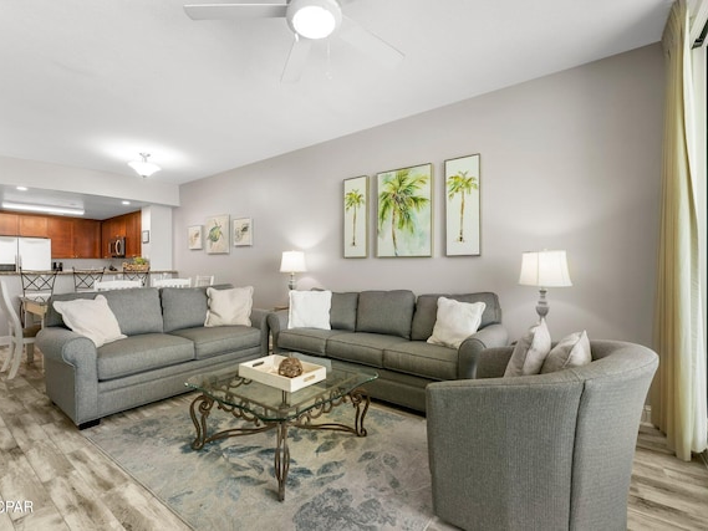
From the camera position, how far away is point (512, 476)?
54.6 inches

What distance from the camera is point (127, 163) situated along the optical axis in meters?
5.20

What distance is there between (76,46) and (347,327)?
10.3 ft

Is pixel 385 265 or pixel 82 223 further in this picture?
pixel 82 223

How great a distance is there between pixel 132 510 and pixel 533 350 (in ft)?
6.55

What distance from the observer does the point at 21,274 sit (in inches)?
193

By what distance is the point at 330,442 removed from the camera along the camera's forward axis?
231 centimetres

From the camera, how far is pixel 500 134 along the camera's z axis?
3270 millimetres

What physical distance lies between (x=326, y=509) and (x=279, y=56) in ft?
9.60

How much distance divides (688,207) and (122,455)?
3.65 meters

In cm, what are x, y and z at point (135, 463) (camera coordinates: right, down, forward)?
(-127, 115, 203)

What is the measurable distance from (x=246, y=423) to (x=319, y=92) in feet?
9.35

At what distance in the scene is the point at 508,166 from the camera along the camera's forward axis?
10.6ft

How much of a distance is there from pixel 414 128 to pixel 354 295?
1.88 metres

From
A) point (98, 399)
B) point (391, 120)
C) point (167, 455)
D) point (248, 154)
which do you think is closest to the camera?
point (167, 455)

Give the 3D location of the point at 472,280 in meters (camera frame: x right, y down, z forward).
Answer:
(1.11, 0.14, 3.41)

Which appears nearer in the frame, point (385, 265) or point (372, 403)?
point (372, 403)

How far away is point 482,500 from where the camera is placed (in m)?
1.46

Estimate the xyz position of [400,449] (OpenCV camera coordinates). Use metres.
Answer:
(0.28, 1.15, 2.23)

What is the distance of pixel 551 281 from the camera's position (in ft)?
8.38

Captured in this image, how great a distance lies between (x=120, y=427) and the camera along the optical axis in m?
2.50

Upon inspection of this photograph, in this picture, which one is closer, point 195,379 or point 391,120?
point 195,379

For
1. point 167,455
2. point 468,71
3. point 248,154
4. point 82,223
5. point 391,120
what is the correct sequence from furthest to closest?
point 82,223 → point 248,154 → point 391,120 → point 468,71 → point 167,455
